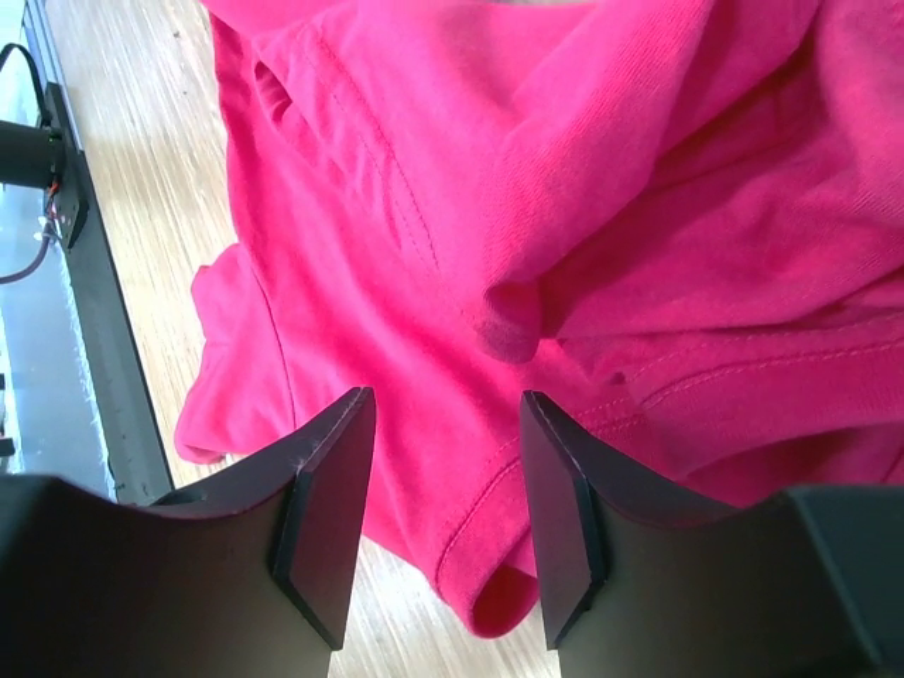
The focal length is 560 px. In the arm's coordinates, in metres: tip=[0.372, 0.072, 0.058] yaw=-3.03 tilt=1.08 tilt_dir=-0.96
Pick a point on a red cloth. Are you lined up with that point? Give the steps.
Red cloth: at (582, 134)
Spot straight below the gripper: (540, 394)
Offset right in the image ≈ 0.051 m
Offset up in the image ≈ 0.055 m
Image right, in the arm's axes = (cos(yaw), sin(yaw)) = (cos(-3.03), sin(-3.03)) = (-0.994, -0.111)
Image up, in the arm's axes = (-sin(yaw), cos(yaw)) = (0.111, -0.994)
Move = offset right · image right + offset up · image up = 0.051 · (-0.994, -0.111) + 0.055 · (0.111, -0.994) = (-0.045, -0.060) m
Target = tip + move = (0.372, 0.072) + (-0.045, -0.060) = (0.327, 0.012) m
Length of the move = √((-0.045)² + (-0.060)²) = 0.075 m
Lined up (within 0.02 m)? 0.075 ≥ 0.02, so no
